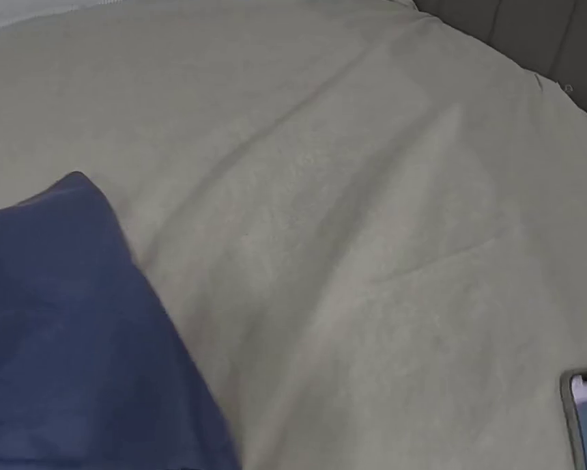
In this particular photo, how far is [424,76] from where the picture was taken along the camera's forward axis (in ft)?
1.48

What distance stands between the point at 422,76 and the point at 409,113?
0.12 meters

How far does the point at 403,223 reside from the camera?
267 mm

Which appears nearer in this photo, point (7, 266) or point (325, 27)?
point (7, 266)

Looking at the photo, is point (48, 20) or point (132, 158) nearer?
point (132, 158)

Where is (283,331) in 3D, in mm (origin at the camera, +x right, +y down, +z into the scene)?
(-4, 49, 196)

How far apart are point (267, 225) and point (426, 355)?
0.12m

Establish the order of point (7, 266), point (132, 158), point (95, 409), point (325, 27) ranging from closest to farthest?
point (95, 409), point (7, 266), point (132, 158), point (325, 27)

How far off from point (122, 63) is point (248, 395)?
393 millimetres

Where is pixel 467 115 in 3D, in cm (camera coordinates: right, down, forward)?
(19.6, -13.4, 40.1)

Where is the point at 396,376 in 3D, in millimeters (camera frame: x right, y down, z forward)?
(57, 71, 195)

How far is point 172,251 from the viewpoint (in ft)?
0.71

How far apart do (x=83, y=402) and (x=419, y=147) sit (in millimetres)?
316

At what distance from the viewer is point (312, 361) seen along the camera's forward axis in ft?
0.62

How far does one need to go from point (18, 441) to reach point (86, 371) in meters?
0.05

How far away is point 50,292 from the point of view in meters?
0.17

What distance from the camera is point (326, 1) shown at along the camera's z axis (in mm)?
687

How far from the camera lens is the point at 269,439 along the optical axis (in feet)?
0.52

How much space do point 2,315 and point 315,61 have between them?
408 mm

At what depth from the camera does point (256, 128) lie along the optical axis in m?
0.31

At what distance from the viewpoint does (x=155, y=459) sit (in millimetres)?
137

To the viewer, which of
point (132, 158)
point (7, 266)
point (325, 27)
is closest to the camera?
point (7, 266)
